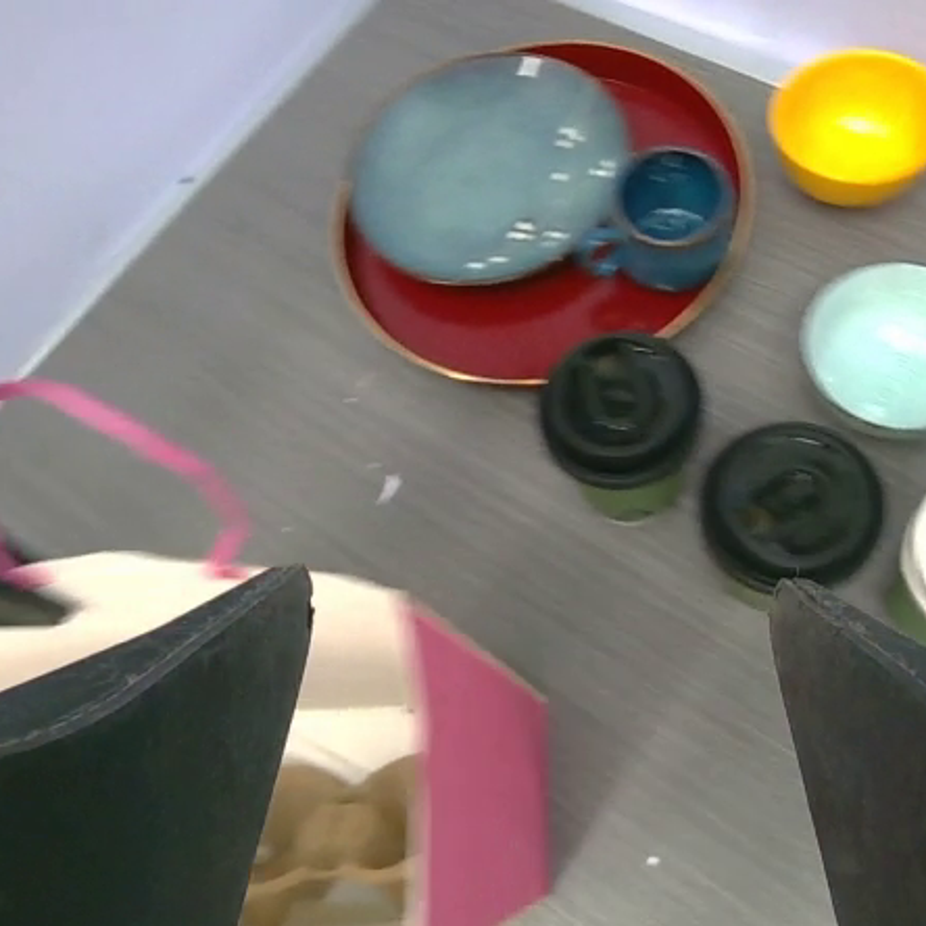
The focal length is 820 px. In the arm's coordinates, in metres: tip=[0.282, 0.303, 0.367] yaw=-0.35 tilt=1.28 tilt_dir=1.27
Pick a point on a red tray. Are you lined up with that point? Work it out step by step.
Red tray: pixel (503, 334)
Going straight down, the gripper lands at: (641, 766)
Error right in the picture: about -0.086 m
Error up in the picture: about 0.290 m
Picture right, in the arm's axes = (cos(yaw), sin(yaw)) = (cos(-0.35), sin(-0.35)) = (0.939, -0.343)
Picture up, in the arm's axes = (-sin(yaw), cos(yaw)) = (0.343, 0.939)
Move = error right * picture right + error up * picture up = -0.086 * (0.939, -0.343) + 0.290 * (0.343, 0.939) = (0.019, 0.302) m
New position = tip + move = (0.282, 0.303) + (0.019, 0.302) = (0.301, 0.605) m
Length of the move = sqrt(0.019^2 + 0.302^2) = 0.303 m
Lined up (within 0.02 m)? 0.303 >= 0.02, so no
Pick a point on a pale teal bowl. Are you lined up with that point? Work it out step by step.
Pale teal bowl: pixel (904, 349)
Going straight down, the gripper lands at: (641, 766)
Error right in the picture: about 0.173 m
Error up in the picture: about 0.242 m
Picture right, in the arm's axes = (cos(yaw), sin(yaw)) = (cos(-0.35), sin(-0.35)) = (0.939, -0.343)
Picture up, in the arm's axes = (-sin(yaw), cos(yaw)) = (0.343, 0.939)
Move = error right * picture right + error up * picture up = 0.173 * (0.939, -0.343) + 0.242 * (0.343, 0.939) = (0.245, 0.168) m
New position = tip + move = (0.282, 0.303) + (0.245, 0.168) = (0.527, 0.471) m
Length of the move = sqrt(0.245^2 + 0.168^2) = 0.297 m
Lined up (within 0.02 m)? 0.297 >= 0.02, so no
